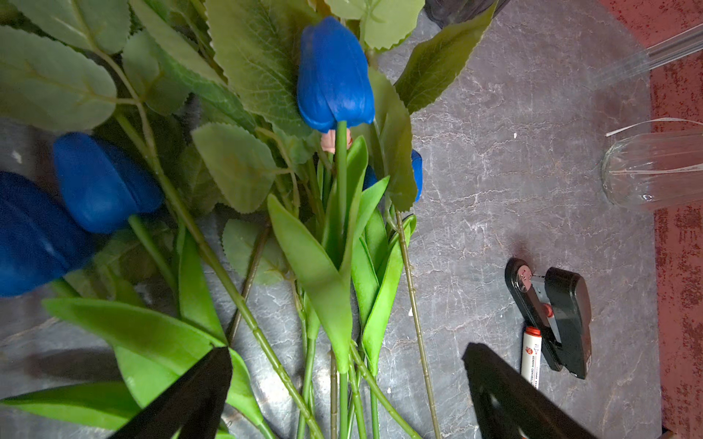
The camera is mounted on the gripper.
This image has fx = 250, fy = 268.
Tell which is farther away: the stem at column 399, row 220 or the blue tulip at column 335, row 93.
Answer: stem
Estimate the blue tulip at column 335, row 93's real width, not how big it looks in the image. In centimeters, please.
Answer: 2.9
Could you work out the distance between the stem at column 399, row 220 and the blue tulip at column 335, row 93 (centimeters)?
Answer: 11.0
